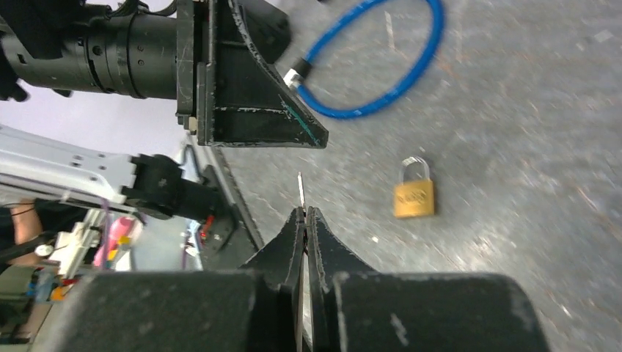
* **the brass padlock distance from lens:** 11 inches
